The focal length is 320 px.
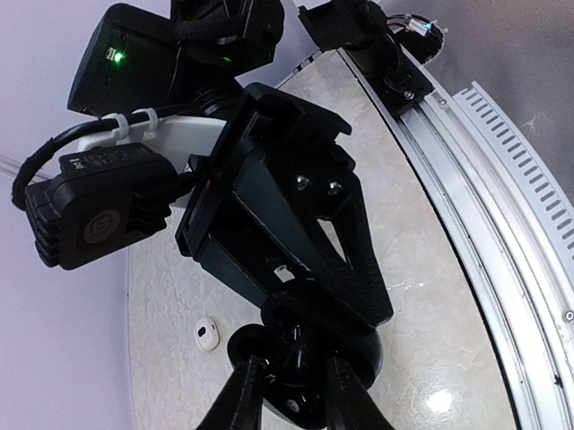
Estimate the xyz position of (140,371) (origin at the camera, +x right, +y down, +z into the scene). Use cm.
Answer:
(-32.6, 34.3, 58.9)

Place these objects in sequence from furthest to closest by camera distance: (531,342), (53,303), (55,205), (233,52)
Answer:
(53,303) > (531,342) > (233,52) > (55,205)

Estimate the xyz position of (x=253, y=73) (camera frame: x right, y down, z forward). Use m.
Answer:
(-0.072, -0.292, 0.605)

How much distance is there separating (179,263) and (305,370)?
1.811ft

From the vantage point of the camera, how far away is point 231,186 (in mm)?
129

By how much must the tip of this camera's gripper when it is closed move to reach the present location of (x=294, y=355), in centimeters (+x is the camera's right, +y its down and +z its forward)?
(0.1, -0.5, 0.3)

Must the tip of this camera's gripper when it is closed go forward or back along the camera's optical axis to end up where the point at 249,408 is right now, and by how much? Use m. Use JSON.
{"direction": "back", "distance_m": 0.026}

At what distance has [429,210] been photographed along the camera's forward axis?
12.58 inches

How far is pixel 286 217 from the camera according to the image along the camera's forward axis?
0.372 ft

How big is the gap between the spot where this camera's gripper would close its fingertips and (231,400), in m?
0.031

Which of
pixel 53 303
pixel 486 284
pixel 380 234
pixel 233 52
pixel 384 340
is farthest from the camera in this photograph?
pixel 53 303

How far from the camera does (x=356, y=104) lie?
1.422 ft

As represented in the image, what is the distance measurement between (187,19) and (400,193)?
0.922ft

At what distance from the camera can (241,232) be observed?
14.7 cm

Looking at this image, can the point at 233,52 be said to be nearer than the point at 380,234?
Yes

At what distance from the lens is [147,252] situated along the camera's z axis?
71.0 centimetres

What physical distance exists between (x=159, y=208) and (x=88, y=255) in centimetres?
3.2

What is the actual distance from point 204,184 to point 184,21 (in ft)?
0.360

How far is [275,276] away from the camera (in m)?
0.135

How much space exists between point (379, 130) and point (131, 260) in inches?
27.03

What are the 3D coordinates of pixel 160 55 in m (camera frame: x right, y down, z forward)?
(-0.073, -0.092, 0.155)

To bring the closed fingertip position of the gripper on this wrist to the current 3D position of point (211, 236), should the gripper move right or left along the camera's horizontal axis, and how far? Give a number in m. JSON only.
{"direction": "left", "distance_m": 0.036}

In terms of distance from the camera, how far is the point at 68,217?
0.255 feet

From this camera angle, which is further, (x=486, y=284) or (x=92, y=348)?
(x=92, y=348)

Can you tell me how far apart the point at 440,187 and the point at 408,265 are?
0.302 feet

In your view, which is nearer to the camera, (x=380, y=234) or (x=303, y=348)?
(x=303, y=348)

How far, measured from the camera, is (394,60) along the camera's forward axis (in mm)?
379
